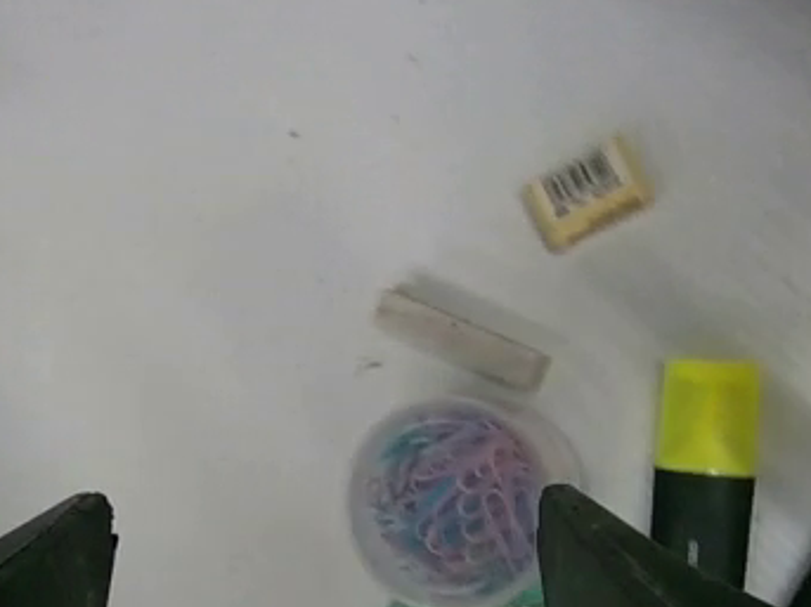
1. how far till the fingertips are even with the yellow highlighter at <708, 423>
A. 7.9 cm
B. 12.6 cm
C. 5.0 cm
A
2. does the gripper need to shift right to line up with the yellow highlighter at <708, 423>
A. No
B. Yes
B
